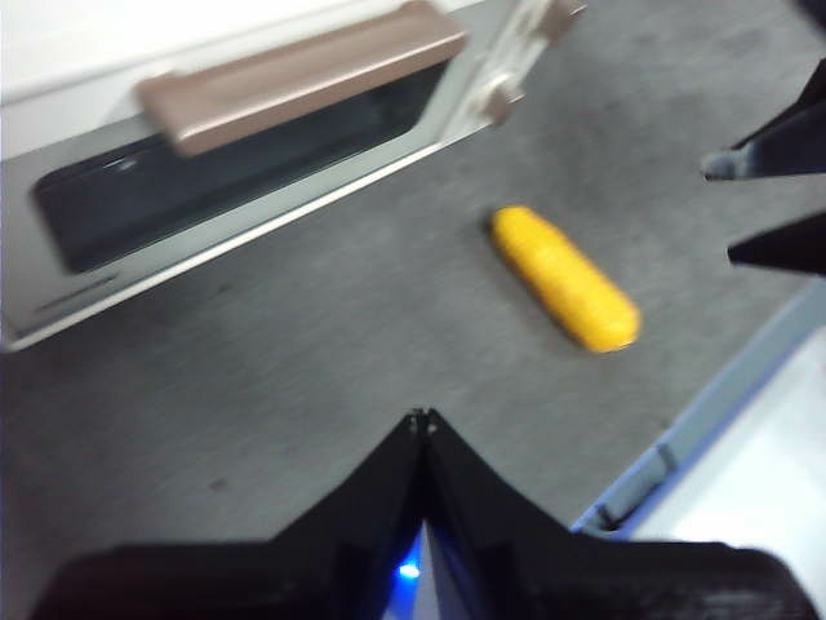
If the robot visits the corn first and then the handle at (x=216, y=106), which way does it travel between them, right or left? left
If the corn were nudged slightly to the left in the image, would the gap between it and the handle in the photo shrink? yes
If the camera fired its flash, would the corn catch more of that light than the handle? no
